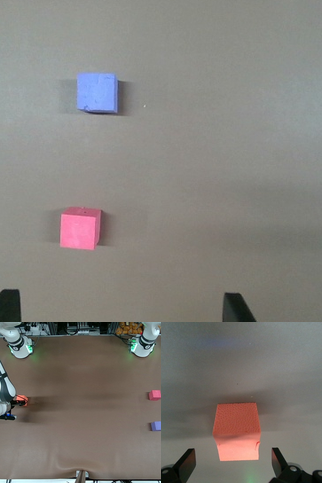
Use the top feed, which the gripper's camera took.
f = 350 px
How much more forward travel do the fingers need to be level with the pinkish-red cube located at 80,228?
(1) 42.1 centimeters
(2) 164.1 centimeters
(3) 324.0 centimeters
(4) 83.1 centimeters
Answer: 1
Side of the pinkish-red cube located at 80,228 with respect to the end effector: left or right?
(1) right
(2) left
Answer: 2
